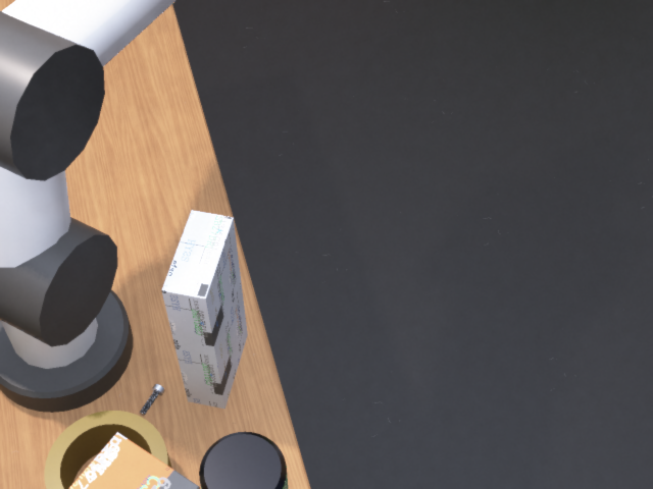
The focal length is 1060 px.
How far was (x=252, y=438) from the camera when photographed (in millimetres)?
807

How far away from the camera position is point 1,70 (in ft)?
2.271

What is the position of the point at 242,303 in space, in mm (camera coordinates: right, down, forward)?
(-76, 53, 949)

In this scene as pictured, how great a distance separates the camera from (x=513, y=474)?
1890 mm

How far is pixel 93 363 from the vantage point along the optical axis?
945mm

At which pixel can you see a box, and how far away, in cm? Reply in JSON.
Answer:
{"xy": [206, 308], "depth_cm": 81.8}

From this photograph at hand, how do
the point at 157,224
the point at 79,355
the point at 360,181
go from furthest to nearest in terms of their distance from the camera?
the point at 360,181
the point at 157,224
the point at 79,355

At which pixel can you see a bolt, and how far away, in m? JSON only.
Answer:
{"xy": [152, 398], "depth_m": 0.954}

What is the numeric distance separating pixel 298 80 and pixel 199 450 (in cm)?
163.0

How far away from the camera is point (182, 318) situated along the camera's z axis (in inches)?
33.03

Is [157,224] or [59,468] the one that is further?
[157,224]

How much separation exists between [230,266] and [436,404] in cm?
117.0

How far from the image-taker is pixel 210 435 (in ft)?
3.091

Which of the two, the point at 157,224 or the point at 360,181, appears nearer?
the point at 157,224

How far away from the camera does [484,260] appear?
2.163m

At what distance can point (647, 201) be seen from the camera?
2.252m

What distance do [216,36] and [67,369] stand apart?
1722mm

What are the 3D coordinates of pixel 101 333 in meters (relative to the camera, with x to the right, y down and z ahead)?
(-0.205, 0.081, 0.963)

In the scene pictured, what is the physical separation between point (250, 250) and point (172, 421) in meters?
1.238
